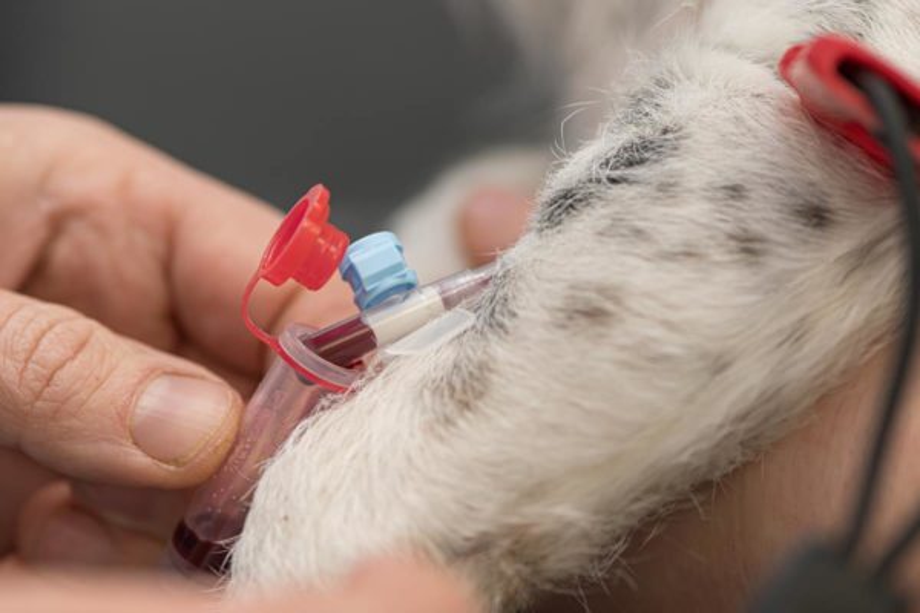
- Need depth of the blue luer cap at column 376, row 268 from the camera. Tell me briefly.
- About 20.4 centimetres.
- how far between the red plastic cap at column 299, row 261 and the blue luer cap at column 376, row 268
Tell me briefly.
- Looks like 1.0 centimetres.
